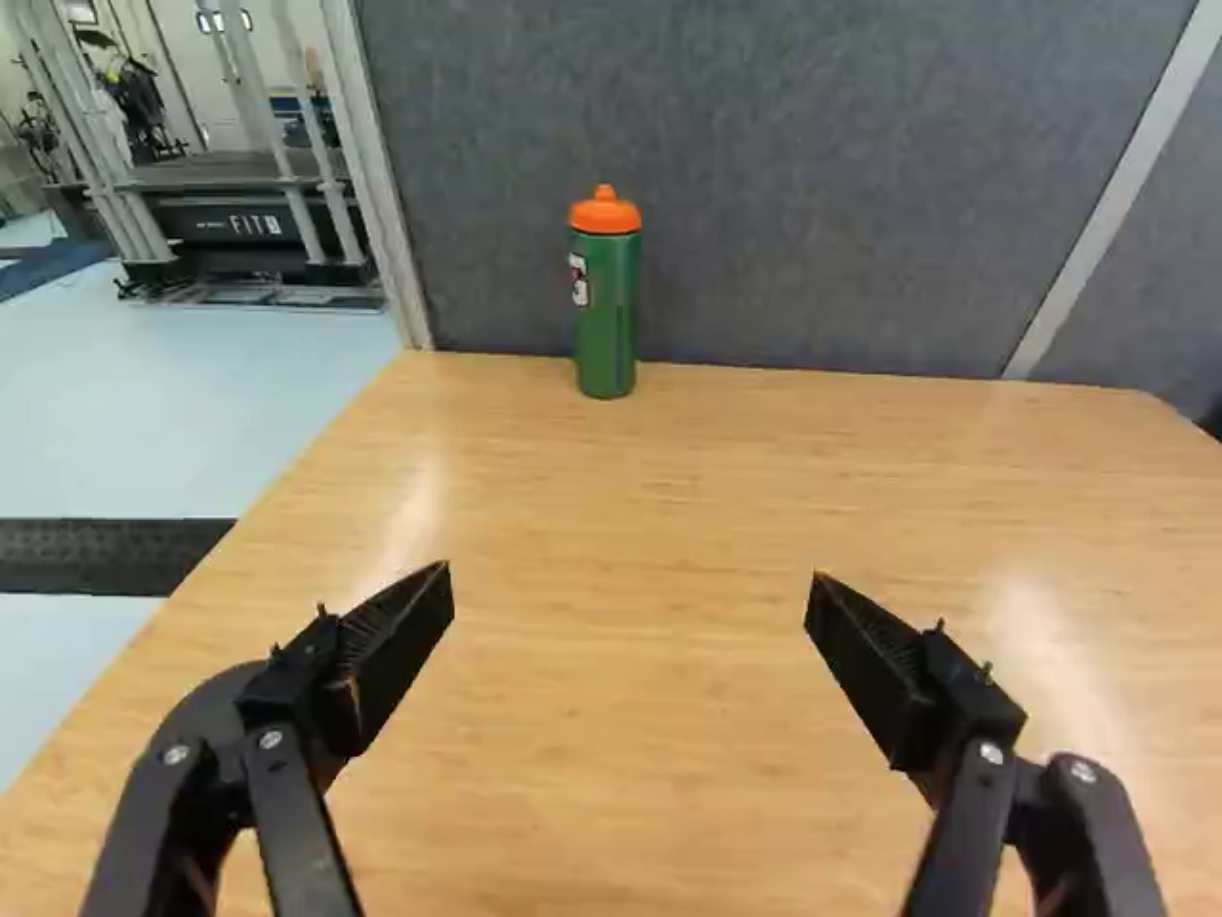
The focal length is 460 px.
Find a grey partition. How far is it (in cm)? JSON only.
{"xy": [802, 191], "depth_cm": 52.3}
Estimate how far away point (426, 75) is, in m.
0.470
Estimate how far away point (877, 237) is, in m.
0.550
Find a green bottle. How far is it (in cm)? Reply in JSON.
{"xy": [604, 316], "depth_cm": 49.4}
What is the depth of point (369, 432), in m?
0.495
